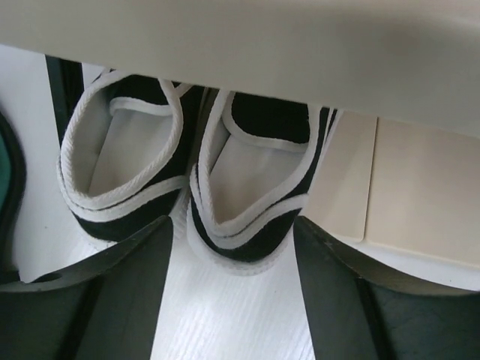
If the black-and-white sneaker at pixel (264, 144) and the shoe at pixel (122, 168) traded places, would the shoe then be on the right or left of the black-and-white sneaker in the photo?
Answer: right
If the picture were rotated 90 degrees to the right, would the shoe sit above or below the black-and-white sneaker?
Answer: above
